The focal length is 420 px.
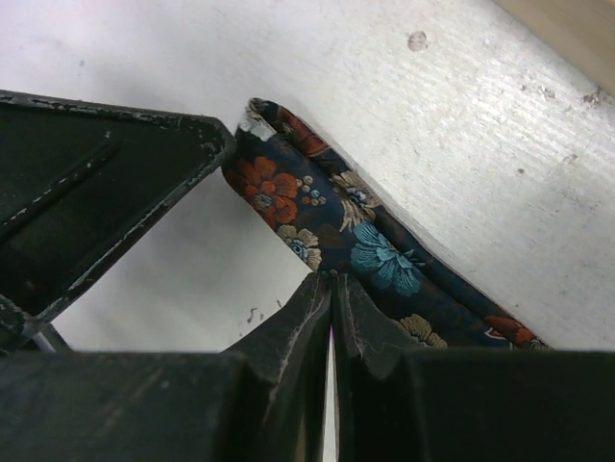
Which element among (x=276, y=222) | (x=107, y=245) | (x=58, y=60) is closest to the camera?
(x=107, y=245)

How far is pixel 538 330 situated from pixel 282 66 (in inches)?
5.46

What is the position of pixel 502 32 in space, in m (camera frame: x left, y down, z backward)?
(-0.064, -0.065, -0.131)

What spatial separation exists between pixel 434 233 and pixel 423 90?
51 millimetres

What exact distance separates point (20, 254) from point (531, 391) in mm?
127

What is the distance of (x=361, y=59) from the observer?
0.511ft

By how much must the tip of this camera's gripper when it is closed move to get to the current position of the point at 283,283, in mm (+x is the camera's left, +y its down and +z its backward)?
(18, 4, -32)

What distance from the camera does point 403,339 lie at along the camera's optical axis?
3.37 inches

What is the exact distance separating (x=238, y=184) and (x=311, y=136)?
0.111 feet

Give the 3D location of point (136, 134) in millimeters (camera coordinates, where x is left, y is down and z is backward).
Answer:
(52, -30, -131)

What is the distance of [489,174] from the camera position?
0.14 metres

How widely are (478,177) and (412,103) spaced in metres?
0.04

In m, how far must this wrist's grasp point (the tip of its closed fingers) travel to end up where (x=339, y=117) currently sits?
0.06

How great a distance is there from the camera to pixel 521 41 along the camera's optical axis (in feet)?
0.42

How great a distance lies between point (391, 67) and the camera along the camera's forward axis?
15.0cm

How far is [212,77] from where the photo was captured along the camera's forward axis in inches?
7.55

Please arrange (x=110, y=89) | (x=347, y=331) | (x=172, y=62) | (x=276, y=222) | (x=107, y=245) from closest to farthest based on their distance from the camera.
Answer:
(x=347, y=331)
(x=107, y=245)
(x=276, y=222)
(x=172, y=62)
(x=110, y=89)

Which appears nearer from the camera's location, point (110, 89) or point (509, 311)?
point (509, 311)

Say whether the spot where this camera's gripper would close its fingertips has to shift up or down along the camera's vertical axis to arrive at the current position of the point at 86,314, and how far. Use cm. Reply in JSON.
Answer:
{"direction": "down", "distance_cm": 3.0}

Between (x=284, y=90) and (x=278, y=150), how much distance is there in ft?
0.12

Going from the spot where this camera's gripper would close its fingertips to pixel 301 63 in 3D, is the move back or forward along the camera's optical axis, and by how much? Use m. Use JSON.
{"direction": "forward", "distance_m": 0.020}

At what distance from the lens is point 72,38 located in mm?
239

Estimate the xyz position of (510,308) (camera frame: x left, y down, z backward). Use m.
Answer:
(-0.069, 0.026, -0.136)

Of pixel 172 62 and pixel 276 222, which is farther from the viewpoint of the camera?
pixel 172 62

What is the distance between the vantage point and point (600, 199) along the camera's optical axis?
120 millimetres

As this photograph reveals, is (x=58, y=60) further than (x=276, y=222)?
Yes
